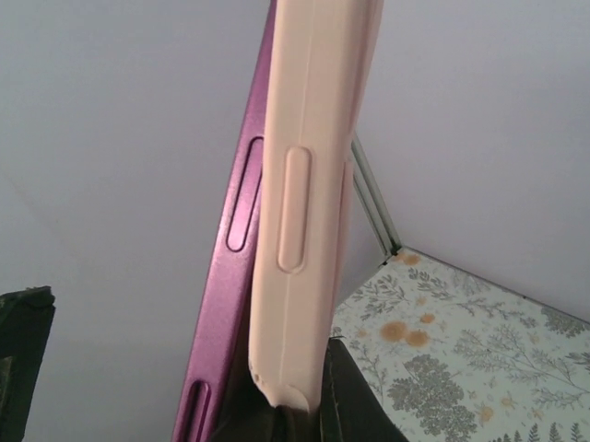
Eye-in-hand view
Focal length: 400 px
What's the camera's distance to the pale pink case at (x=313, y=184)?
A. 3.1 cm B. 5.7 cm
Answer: B
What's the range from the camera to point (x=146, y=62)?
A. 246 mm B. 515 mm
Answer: B
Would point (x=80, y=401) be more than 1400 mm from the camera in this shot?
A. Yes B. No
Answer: B
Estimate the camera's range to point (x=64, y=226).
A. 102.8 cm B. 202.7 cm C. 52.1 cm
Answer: C
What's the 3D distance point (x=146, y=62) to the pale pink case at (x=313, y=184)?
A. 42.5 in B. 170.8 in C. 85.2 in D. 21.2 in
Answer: D
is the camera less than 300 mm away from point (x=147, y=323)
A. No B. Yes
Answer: A
